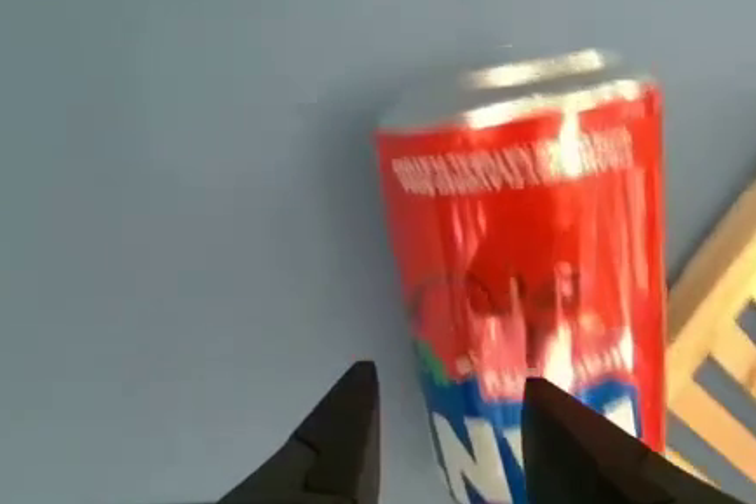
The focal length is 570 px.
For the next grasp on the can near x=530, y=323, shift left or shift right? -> right
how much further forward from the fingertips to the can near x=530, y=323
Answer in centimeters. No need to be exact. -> 2
